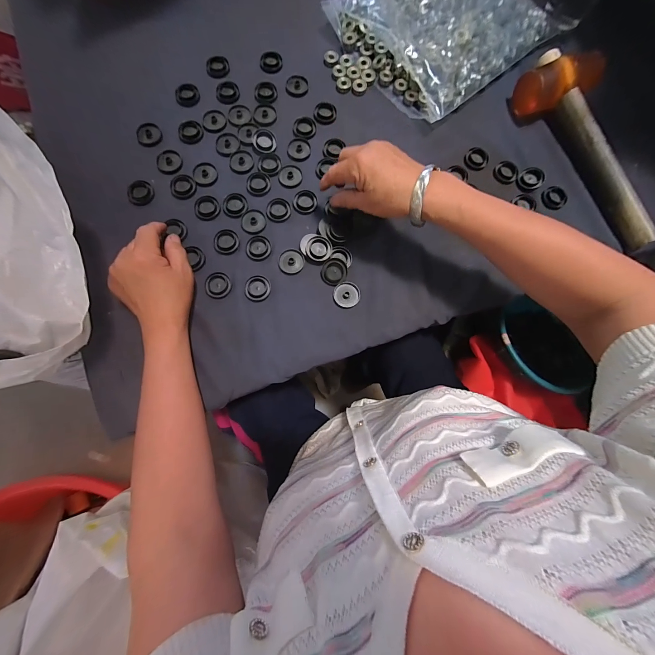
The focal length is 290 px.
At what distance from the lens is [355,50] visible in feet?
1.477

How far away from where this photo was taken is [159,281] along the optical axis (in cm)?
32.3

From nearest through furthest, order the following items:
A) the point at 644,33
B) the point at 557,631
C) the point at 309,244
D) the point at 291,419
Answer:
the point at 557,631 < the point at 309,244 < the point at 291,419 < the point at 644,33

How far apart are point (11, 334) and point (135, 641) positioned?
0.309 metres

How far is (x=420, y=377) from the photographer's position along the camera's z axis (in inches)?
16.81

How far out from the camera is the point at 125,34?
17.49 inches

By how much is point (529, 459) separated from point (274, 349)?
272 mm

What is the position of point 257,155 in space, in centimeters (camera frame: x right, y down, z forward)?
(-9.8, -24.2, 41.1)

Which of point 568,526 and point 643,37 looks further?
point 643,37

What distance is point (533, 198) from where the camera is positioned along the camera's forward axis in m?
0.411

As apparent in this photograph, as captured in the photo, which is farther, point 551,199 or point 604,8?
point 604,8

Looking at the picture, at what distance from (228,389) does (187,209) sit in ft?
0.806

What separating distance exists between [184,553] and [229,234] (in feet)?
1.146

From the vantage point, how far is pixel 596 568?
134mm

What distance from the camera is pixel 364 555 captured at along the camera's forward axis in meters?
0.186

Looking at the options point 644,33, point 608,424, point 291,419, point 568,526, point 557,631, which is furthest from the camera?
point 644,33

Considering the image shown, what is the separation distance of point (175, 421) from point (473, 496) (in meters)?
0.272

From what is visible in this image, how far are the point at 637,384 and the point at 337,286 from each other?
284 millimetres

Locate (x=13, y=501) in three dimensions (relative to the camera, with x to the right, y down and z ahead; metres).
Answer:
(-0.620, 0.344, 0.577)

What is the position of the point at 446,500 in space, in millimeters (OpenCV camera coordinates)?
(76, 110, 186)

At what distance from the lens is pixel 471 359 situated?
0.791m

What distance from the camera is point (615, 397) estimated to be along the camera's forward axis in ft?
0.696

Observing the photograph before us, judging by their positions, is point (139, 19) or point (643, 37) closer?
point (139, 19)
